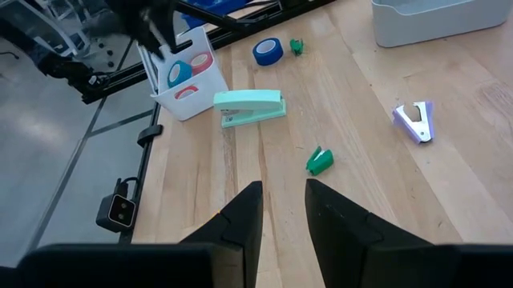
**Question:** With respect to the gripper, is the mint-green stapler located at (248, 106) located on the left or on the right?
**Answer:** left

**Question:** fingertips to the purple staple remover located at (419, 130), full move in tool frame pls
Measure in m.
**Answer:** right 0.190 meters; down 0.039 meters; forward 0.210 meters

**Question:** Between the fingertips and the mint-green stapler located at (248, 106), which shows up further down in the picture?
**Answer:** the fingertips

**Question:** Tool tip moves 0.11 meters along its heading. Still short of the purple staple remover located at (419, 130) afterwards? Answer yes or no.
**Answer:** yes

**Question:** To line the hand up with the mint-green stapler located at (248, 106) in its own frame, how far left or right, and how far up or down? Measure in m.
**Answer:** left 0.026 meters; down 0.034 meters

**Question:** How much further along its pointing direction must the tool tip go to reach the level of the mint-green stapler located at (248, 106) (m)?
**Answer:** 0.325 meters

